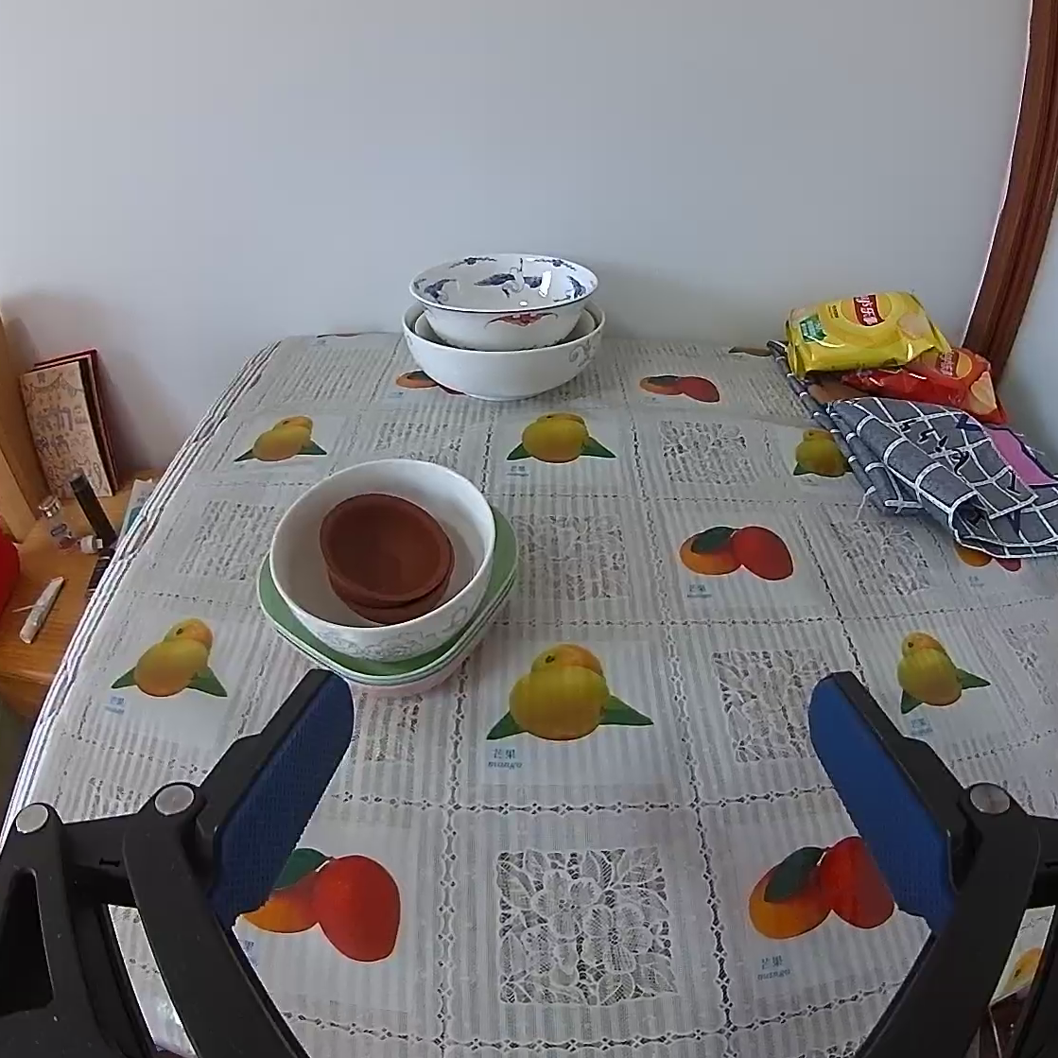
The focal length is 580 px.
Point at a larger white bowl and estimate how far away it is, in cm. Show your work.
Position in the image: (530, 371)
Edges: (411, 353), (597, 351)
Size in the image = sqrt((597 - 411)^2 + (353 - 351)^2) = 186 px
Real size: about 16.8 cm
Distance = focal length * real size / size in the image = 580 * 16.8 / 186 = 52.4 cm
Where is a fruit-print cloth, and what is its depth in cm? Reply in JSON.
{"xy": [578, 913], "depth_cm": 22.0}
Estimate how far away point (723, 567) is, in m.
0.396
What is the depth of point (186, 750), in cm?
25.1
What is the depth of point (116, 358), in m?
0.601
